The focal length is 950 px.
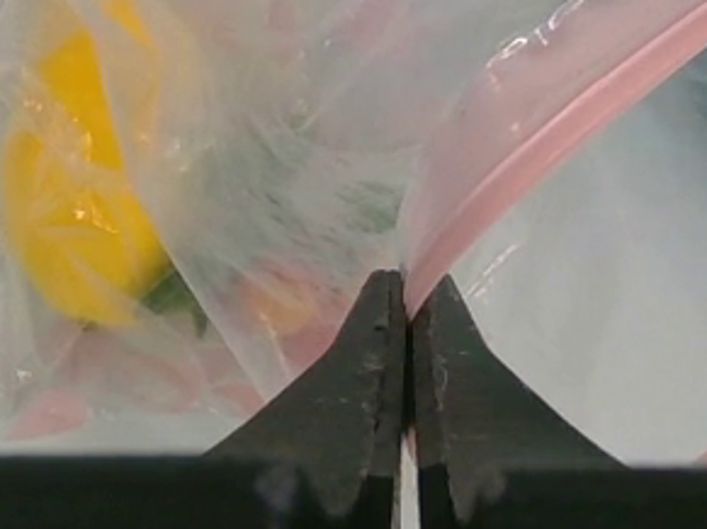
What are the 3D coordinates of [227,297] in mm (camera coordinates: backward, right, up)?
(-320, -42, -10)

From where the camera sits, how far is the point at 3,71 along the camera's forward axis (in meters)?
0.338

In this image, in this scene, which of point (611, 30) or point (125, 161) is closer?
point (611, 30)

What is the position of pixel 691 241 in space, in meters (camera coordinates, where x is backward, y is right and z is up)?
(-0.388, 0.140, 0.010)

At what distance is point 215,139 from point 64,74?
5.7cm

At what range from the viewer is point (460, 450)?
0.270 ft

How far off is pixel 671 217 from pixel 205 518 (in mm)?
380

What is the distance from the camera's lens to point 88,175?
32.4cm

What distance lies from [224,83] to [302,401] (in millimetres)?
253

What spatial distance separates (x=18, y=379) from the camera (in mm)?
332

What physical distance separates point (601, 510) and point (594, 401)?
35.1 cm

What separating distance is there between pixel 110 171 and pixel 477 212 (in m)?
0.218

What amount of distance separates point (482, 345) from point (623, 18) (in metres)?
0.060

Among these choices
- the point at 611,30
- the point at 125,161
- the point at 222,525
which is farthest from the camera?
the point at 125,161

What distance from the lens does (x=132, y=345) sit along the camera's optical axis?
0.332 m

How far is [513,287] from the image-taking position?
1.219 ft

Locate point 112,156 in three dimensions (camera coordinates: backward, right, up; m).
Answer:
(-0.325, -0.082, 0.038)

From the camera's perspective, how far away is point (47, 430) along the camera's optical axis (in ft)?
1.096

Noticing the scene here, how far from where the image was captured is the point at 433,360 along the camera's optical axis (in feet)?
0.350

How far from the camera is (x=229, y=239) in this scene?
1.044ft

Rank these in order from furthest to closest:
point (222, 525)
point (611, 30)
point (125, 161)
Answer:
point (125, 161) > point (611, 30) > point (222, 525)

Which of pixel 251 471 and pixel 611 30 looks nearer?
pixel 251 471
